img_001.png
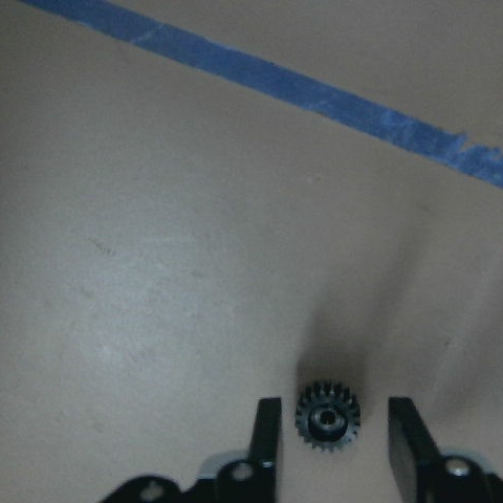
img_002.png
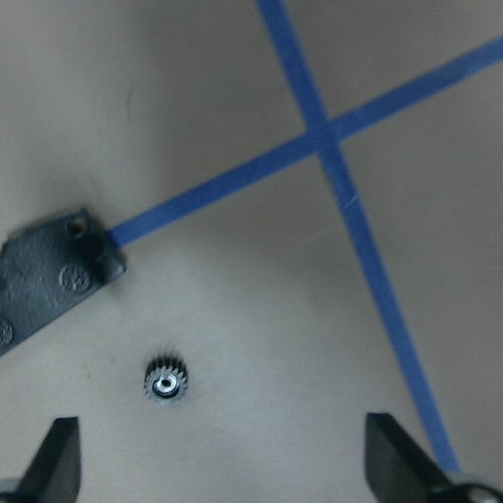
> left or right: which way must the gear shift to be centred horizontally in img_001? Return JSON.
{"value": "left"}
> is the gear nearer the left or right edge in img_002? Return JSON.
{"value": "left"}
